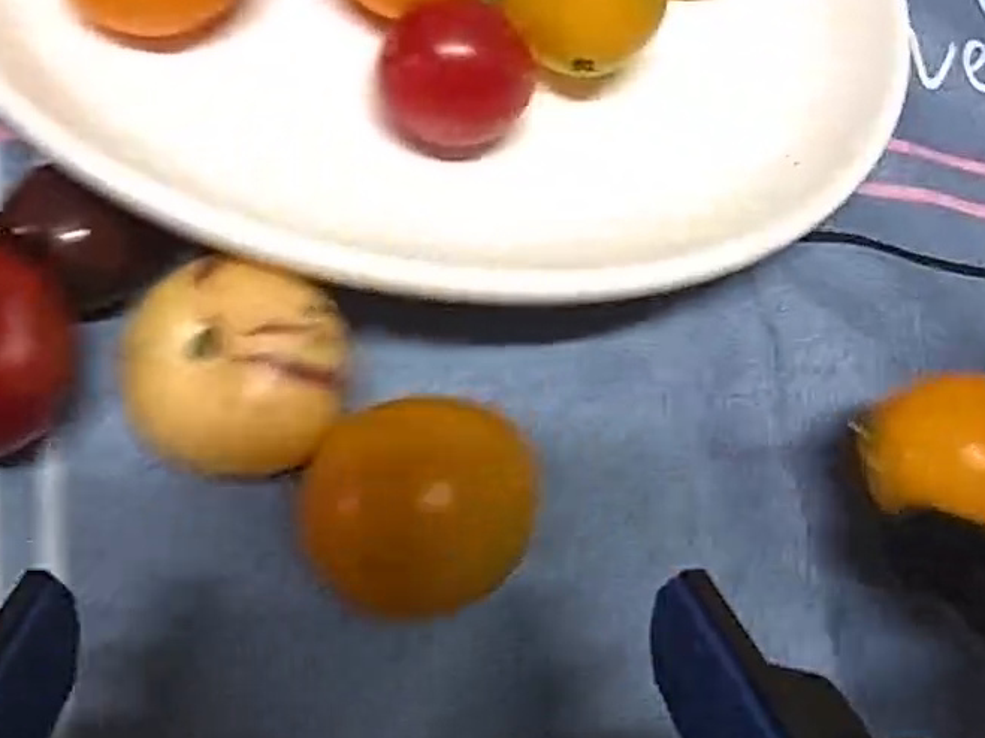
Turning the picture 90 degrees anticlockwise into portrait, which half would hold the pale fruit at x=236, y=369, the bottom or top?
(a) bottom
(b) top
(a) bottom
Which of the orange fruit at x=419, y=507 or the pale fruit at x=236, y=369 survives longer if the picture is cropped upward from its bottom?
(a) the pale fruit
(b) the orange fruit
(a) the pale fruit
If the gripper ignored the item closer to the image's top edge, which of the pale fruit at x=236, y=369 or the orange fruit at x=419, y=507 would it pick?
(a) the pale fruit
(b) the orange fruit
(b) the orange fruit
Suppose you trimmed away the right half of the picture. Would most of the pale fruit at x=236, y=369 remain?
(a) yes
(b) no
(a) yes
